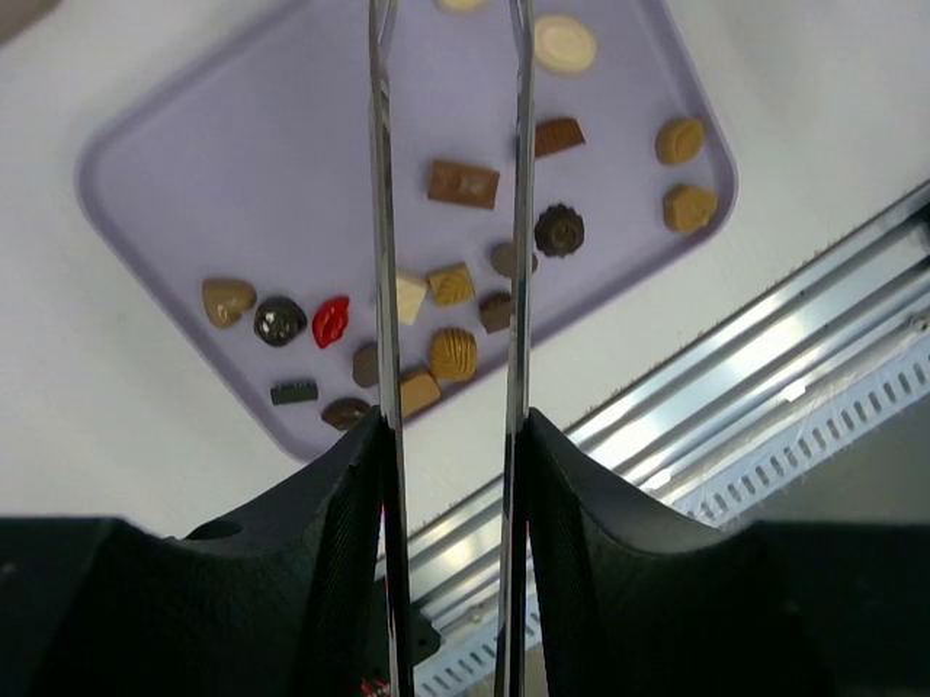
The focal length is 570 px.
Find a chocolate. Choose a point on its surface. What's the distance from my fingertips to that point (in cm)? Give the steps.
Where the fingertips would meet: pixel (453, 421), depth ≈ 14.9 cm
Chocolate: pixel (560, 225), depth ≈ 30.7 cm
Ahead = object depth - fingertip depth = 30.7 - 14.9 = 15.8 cm
Right of the fingertips ≈ 5.4 cm
Down from the fingertips ≈ -8.6 cm
Straight-line distance = √(ahead² + right² + down²) = √(15.8² + 5.4² + (-8.6)²) = 18.8 cm
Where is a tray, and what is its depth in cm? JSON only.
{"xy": [234, 174], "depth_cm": 30.0}
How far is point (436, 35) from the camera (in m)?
0.287
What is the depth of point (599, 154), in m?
0.311
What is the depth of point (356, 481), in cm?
9.8
